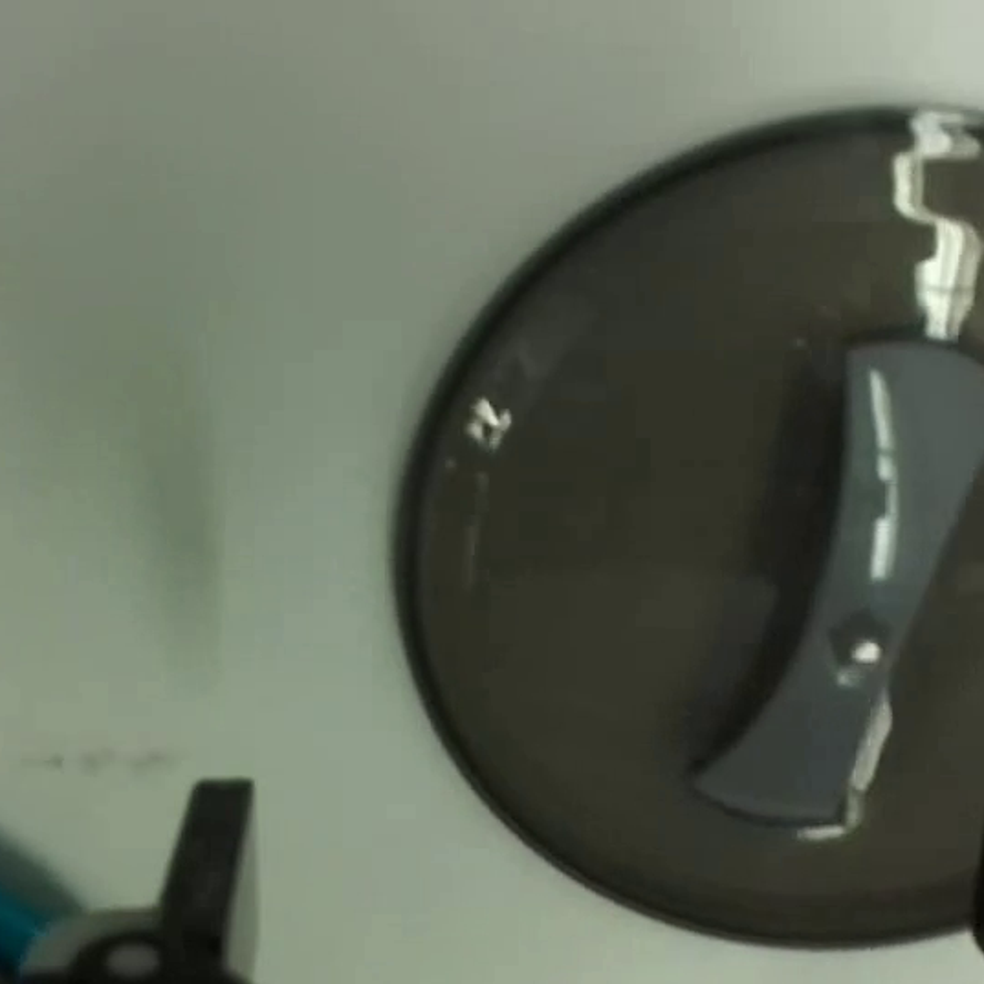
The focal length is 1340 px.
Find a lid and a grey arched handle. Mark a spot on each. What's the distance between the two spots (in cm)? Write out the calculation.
Lid: at (867, 504), depth ≈ 17.3 cm
Grey arched handle: at (924, 394), depth ≈ 16.6 cm
Gap in the image plane ≈ 1.3 cm
Depth gap = 17.3 - 16.6 = 0.7 cm
Total distance = √(gap in the image plane² + depth gap²) = √(1.3² + 0.7²) = 1.5 cm
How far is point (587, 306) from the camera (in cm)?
16.7
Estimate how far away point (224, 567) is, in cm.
19.0
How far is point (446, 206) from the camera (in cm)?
16.5
